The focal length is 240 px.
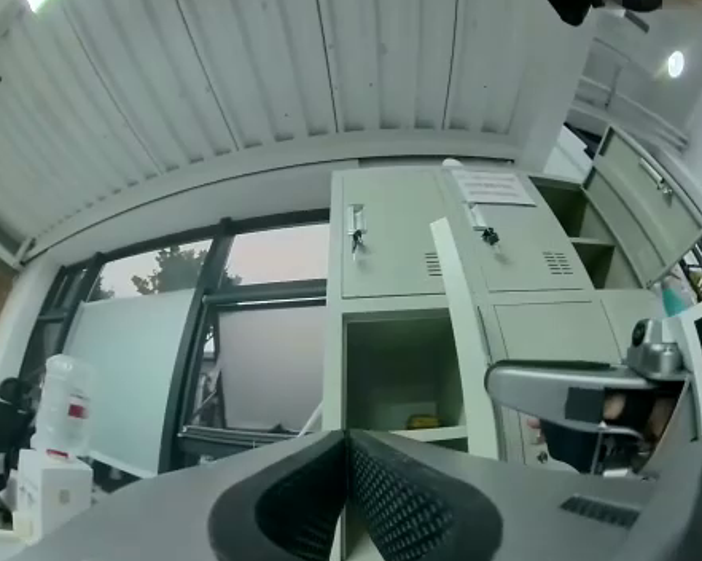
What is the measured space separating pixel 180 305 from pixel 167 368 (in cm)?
47.5

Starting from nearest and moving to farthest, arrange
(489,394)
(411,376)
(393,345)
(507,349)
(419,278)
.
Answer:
(489,394) → (507,349) → (419,278) → (393,345) → (411,376)

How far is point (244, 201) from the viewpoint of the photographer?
71.03 inches

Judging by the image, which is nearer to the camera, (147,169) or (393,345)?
(393,345)

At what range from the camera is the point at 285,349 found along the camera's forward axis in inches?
52.19

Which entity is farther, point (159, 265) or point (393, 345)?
point (159, 265)

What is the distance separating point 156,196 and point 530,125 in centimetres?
286.9

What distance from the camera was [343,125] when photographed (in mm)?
1621

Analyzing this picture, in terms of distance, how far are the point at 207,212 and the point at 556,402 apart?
228.7 centimetres

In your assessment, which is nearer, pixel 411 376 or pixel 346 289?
pixel 346 289

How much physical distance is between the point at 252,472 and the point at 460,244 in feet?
1.846

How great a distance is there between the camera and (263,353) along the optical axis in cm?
132.5

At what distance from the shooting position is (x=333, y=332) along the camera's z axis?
0.433 meters

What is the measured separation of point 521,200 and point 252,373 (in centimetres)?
147.3

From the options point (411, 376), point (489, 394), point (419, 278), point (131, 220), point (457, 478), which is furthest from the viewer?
point (131, 220)

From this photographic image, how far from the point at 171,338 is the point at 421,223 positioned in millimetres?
1691

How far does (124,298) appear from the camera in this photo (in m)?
1.681

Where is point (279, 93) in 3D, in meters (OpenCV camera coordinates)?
(-0.464, -1.265, 1.399)

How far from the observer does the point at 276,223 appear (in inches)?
73.27

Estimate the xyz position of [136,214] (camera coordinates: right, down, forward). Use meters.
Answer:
(-1.954, -0.670, 1.768)

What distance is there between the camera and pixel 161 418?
107.7 centimetres

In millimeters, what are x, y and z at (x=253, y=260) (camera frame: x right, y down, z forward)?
(-702, -155, 1687)

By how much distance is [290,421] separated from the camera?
3.753 ft
